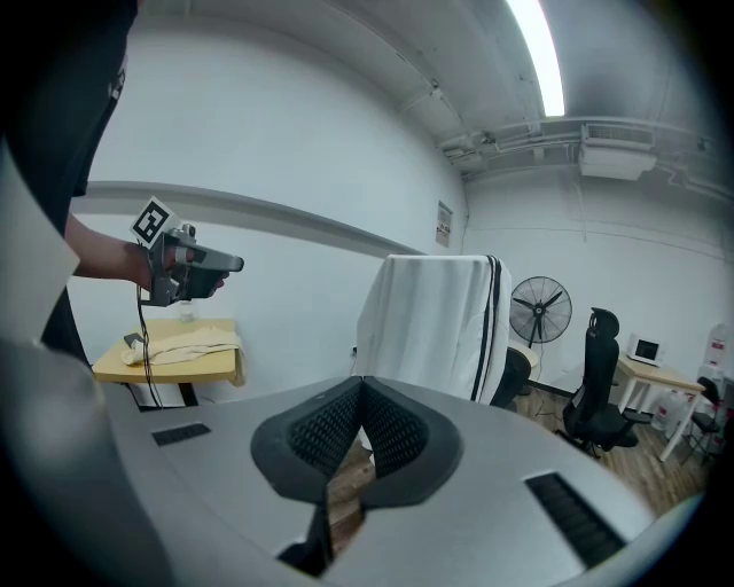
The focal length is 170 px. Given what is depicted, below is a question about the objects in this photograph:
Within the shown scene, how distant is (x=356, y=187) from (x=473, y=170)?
2370mm

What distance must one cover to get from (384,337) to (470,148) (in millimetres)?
2904

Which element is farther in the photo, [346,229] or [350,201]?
[346,229]

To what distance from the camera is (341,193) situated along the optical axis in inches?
47.34

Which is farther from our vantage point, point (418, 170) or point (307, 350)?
point (418, 170)

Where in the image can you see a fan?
[539, 308]

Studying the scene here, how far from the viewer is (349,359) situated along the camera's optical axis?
166.6cm

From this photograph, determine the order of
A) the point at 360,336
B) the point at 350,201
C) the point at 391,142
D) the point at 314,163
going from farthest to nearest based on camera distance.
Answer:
the point at 391,142, the point at 350,201, the point at 314,163, the point at 360,336

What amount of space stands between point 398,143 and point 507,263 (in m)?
2.131

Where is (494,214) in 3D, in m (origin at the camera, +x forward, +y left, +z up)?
(2.211, -1.989, 1.193)

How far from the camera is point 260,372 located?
1.143 metres

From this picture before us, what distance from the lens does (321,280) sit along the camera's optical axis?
1.370 m

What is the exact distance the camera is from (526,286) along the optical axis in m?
1.706

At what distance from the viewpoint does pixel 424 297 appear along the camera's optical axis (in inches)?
13.68

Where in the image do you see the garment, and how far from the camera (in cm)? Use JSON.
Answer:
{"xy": [442, 323], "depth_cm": 32.0}

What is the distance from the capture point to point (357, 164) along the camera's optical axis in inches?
48.89

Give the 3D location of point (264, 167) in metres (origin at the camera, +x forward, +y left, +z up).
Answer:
(0.849, 0.627, 0.765)

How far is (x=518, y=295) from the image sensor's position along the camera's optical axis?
1.777m

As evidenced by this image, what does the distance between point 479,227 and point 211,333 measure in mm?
3315
